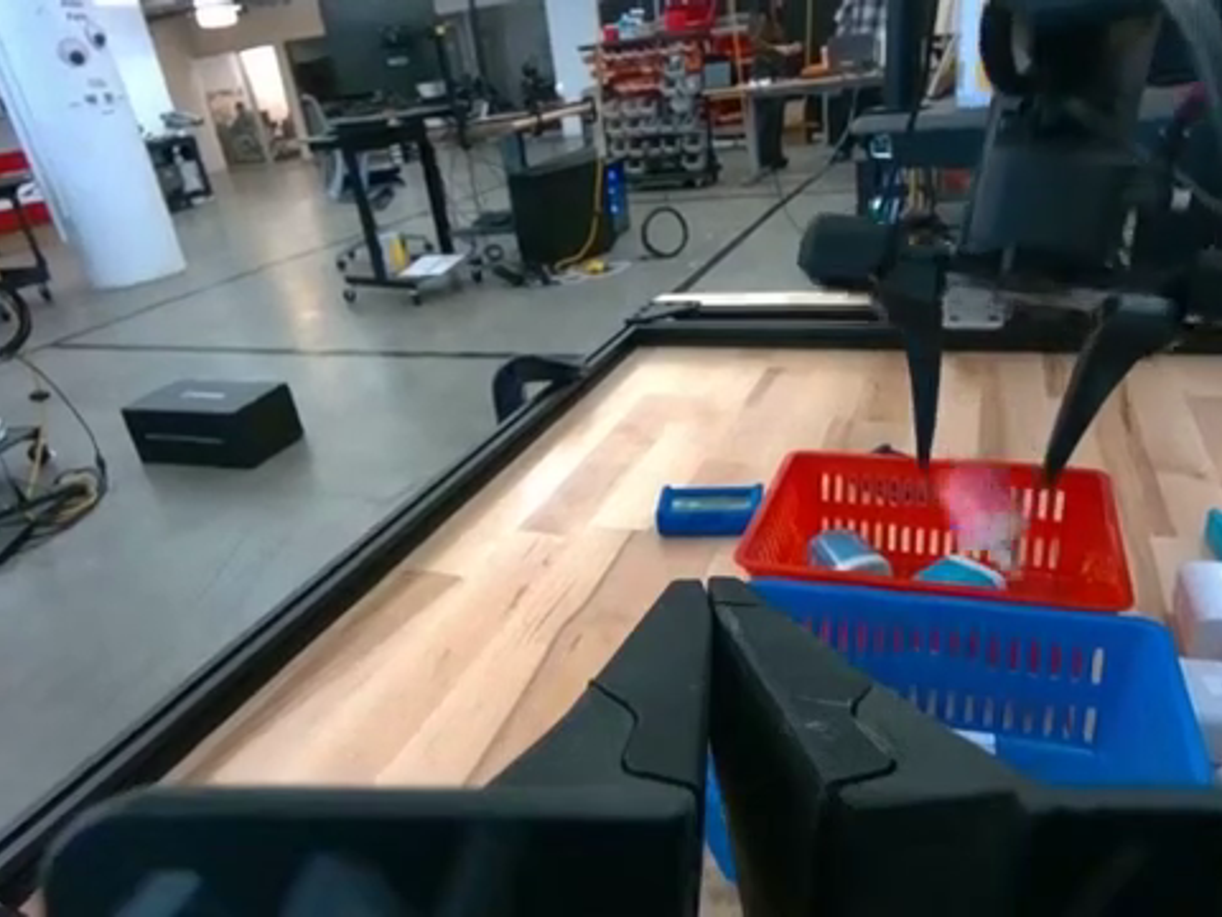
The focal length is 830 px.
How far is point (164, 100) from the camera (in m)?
5.423
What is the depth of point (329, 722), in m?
0.382
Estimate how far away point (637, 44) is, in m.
5.043
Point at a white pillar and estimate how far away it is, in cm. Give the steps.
Pixel: (54, 67)
Edge pixels: (29, 153), (134, 113)
Apparent size = sqrt((134 - 29)^2 + (153 - 113)^2) = 112 px
Physical size: about 64.7 cm
Depth = focal length * physical size / apparent size = 830 * 64.7 / 112 = 479.5 cm
